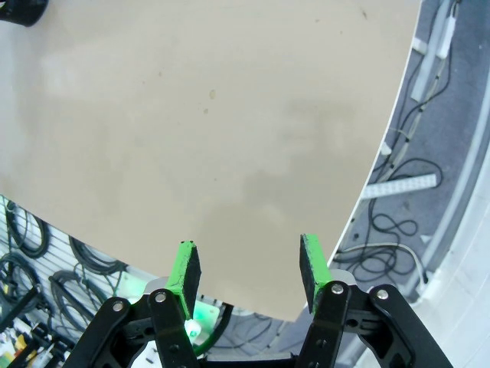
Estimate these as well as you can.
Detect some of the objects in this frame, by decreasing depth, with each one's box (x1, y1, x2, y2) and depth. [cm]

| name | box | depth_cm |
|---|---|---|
| coiled black cable | [335, 158, 444, 284] | 132.4 |
| white cable | [334, 242, 425, 284] | 129.7 |
| white power strip | [361, 173, 437, 199] | 122.4 |
| white cable | [378, 60, 446, 182] | 120.0 |
| coiled black cable | [49, 271, 107, 332] | 63.1 |
| coiled black cable | [5, 201, 50, 258] | 60.7 |
| coiled black cable | [69, 236, 127, 276] | 57.6 |

